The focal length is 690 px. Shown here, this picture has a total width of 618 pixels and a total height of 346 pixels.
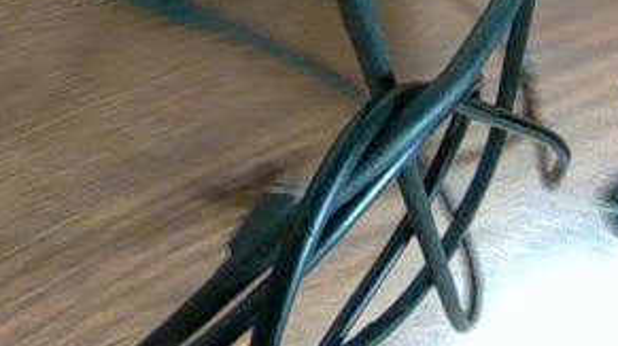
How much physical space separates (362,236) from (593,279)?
107mm

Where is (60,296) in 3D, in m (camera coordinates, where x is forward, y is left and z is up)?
(0.206, 0.075, -0.037)

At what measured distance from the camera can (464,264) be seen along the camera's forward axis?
10.44 inches

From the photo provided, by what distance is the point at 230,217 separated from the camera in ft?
0.755

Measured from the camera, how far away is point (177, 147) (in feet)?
0.739

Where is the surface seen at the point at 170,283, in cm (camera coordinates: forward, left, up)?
(22.0, 4.4, -3.5)

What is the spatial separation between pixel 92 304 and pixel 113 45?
0.271ft

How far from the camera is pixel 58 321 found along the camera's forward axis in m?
0.205

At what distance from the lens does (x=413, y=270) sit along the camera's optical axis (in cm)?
25.6

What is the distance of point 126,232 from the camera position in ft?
0.708

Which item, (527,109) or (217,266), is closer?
(217,266)

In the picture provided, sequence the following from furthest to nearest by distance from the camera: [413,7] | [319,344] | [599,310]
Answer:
1. [599,310]
2. [413,7]
3. [319,344]

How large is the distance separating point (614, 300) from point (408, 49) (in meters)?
0.136

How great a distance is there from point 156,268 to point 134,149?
1.52 inches

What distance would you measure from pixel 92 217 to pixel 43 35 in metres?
0.060

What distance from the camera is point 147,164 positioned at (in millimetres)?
221

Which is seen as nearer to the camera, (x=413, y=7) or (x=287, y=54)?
(x=287, y=54)

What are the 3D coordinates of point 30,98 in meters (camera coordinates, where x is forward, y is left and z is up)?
(0.208, 0.086, 0.023)

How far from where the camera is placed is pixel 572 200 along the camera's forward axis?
28.9 cm

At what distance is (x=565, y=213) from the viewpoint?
11.31 inches

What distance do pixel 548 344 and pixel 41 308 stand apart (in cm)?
19.1

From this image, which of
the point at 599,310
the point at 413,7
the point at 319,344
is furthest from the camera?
the point at 599,310
